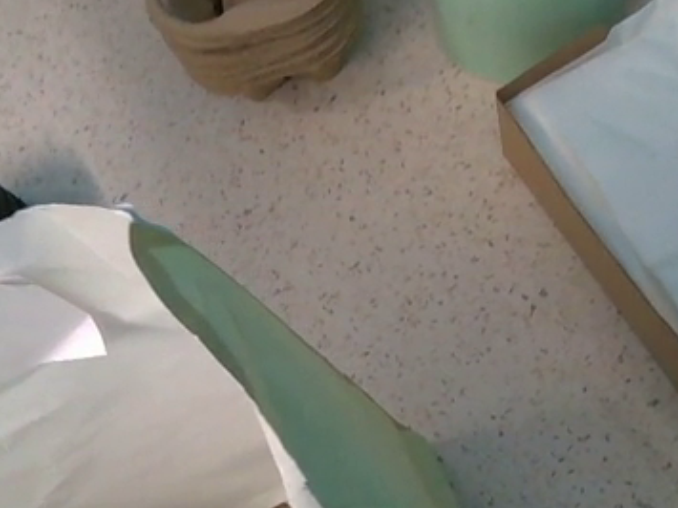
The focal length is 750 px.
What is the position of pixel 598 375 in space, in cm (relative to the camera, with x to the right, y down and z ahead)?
(12.2, 5.7, 35.0)

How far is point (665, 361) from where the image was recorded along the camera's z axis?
1.082 feet

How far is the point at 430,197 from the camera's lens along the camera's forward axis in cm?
40.8

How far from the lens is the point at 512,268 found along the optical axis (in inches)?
14.99

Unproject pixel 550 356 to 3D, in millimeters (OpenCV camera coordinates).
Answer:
(102, 49, 359)

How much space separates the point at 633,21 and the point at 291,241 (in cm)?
20.3

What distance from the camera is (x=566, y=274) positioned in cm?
37.3

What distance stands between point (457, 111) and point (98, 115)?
234mm

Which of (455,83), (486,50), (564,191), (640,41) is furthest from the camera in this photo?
(455,83)

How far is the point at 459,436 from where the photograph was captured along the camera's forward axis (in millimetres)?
356

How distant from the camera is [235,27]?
370 mm

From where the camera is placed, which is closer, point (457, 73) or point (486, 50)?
point (486, 50)

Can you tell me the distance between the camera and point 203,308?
5.07 inches

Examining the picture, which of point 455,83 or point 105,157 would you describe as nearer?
point 455,83

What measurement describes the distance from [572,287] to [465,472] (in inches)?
4.12

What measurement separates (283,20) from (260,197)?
0.107 meters

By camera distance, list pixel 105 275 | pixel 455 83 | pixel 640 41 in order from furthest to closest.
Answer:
1. pixel 455 83
2. pixel 640 41
3. pixel 105 275

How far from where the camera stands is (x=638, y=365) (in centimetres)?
34.7

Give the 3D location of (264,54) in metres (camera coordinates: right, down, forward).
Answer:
(-0.038, -0.101, 0.388)

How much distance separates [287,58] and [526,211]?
14.6 cm

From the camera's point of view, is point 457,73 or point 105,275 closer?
point 105,275

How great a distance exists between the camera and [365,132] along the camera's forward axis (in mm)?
434

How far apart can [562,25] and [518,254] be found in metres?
0.114
